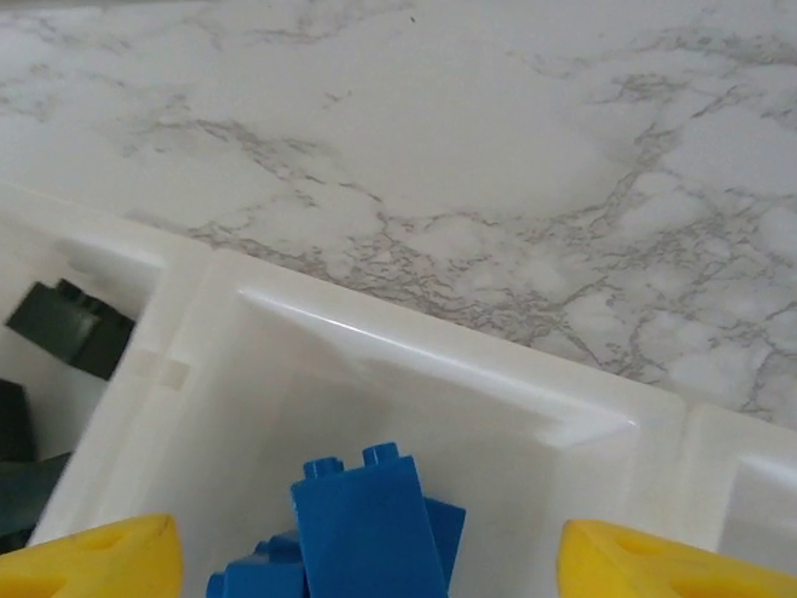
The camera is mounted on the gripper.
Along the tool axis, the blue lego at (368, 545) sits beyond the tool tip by 30 mm.
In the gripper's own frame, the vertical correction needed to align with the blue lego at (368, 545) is 31 mm down.
